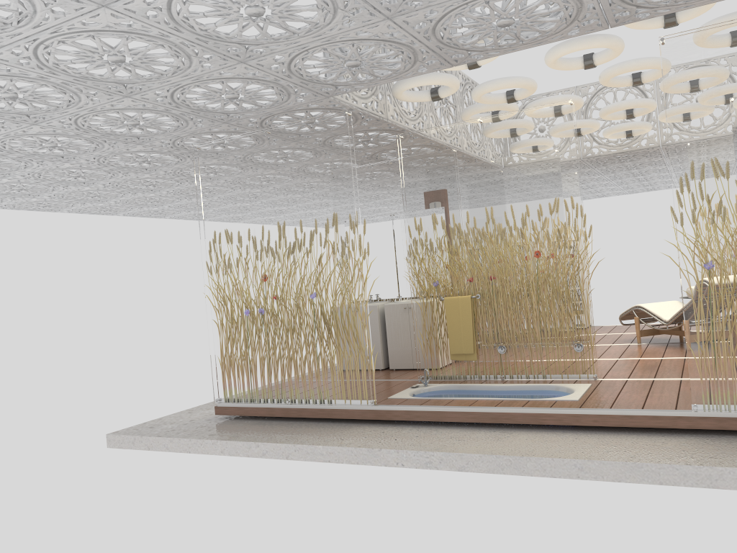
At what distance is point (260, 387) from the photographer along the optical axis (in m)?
6.14

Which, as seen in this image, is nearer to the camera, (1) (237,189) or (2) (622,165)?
(1) (237,189)

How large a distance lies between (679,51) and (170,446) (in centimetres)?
520

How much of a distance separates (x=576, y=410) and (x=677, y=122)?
2.18 metres

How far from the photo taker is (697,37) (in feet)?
14.1

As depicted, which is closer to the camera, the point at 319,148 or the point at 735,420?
the point at 735,420

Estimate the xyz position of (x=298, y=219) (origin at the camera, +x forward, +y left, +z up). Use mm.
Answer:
(5868, 645, 519)

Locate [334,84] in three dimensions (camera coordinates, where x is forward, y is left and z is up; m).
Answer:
(5.45, 0.29, 1.64)

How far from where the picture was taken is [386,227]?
821cm

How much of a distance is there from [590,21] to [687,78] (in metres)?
0.78

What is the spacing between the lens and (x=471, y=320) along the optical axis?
6.34m

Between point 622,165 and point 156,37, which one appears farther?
point 622,165

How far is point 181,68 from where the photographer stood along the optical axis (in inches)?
186

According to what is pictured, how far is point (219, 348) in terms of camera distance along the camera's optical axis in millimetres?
6360

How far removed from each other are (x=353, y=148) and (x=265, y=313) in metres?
1.77

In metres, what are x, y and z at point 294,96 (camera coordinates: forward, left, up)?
(5.68, 0.66, 1.61)

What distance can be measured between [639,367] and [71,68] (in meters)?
5.69

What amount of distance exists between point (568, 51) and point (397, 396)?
3.50 meters

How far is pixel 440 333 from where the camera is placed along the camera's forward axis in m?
6.60

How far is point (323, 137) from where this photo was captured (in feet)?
18.7

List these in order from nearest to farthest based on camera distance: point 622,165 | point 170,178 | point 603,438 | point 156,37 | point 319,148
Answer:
point 156,37 → point 603,438 → point 319,148 → point 170,178 → point 622,165

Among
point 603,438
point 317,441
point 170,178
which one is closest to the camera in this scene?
point 603,438

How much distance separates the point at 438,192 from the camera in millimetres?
6550
